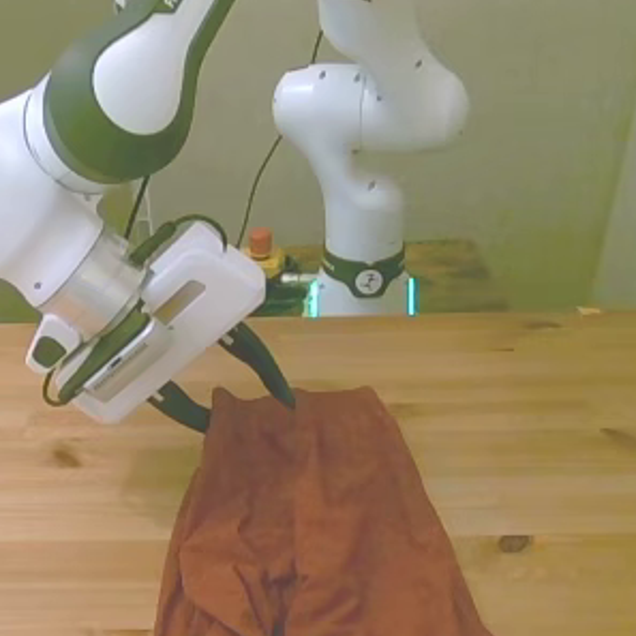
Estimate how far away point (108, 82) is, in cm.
54.6
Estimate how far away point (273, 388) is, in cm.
71.7
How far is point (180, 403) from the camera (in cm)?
73.6
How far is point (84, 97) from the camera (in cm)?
54.6
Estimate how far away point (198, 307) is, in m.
0.663
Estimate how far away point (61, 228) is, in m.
0.624
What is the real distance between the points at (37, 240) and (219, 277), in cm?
13.6
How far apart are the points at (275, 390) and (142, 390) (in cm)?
11.2
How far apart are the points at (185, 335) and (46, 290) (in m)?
0.115
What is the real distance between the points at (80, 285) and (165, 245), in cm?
7.2
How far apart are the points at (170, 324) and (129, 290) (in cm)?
4.7
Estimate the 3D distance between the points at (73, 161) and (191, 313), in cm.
15.1
